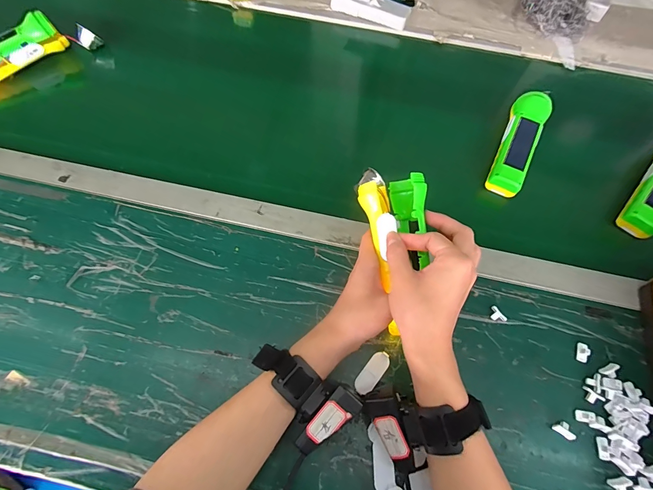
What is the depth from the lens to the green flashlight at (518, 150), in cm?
47.7
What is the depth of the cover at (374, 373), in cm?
36.2
